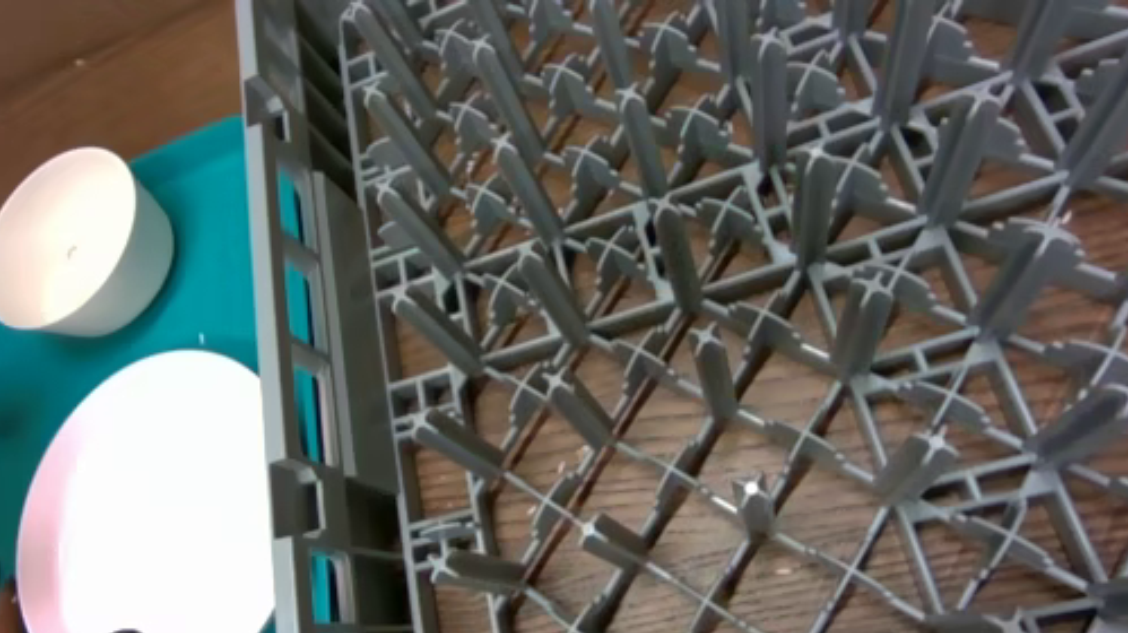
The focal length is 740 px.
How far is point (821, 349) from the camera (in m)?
0.312
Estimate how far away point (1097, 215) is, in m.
0.293
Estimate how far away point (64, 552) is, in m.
0.416
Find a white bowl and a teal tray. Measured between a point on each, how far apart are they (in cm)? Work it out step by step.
White bowl: pixel (82, 236), depth ≈ 46.6 cm
Teal tray: pixel (5, 380), depth ≈ 48.5 cm
Offset in the image plane ≈ 11.1 cm
Depth offset = 48.5 − 46.6 = 1.9 cm
Straight-line distance = √(offset in the image plane² + depth offset²) = √(11.1² + 1.9²) = 11.3 cm
